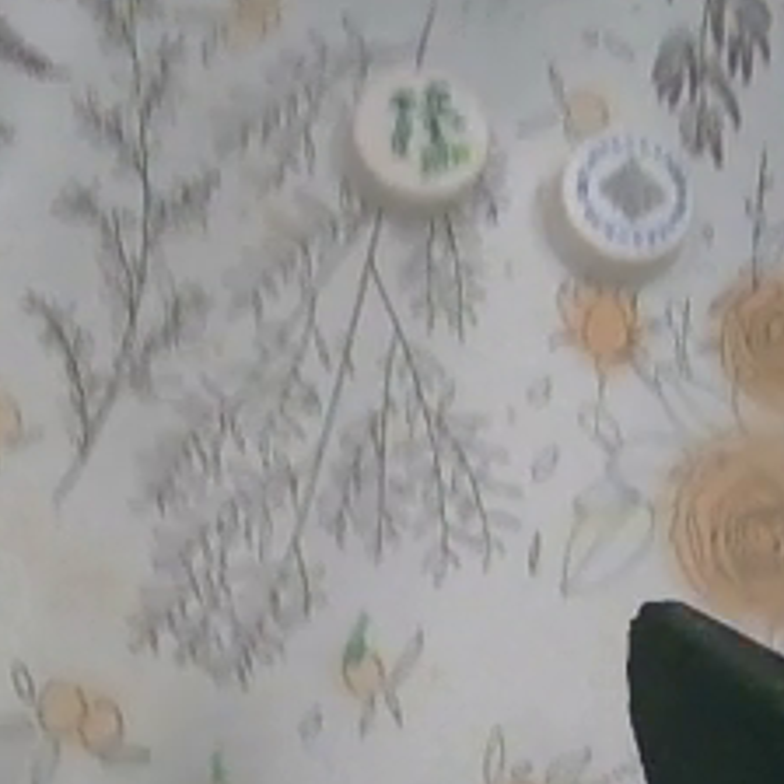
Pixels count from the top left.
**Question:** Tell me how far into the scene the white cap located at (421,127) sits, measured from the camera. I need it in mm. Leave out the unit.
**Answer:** 284

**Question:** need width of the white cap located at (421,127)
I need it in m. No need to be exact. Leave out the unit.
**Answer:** 0.03

